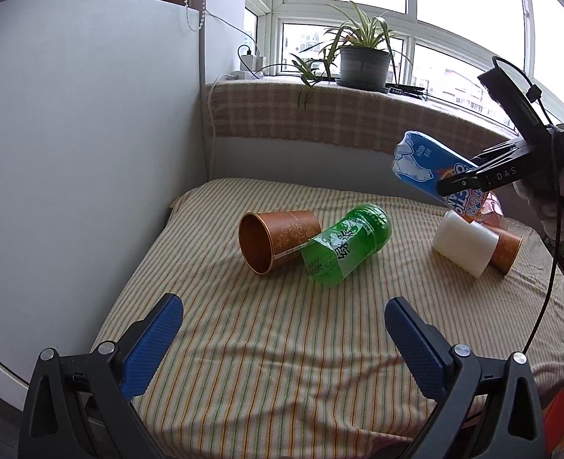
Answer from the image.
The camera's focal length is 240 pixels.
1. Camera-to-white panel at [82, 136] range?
21.7 centimetres.
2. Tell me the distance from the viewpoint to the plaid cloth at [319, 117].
49.0 centimetres.
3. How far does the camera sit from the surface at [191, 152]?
Close to 51.2 centimetres.
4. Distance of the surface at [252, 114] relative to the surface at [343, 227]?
Around 37.0 centimetres.
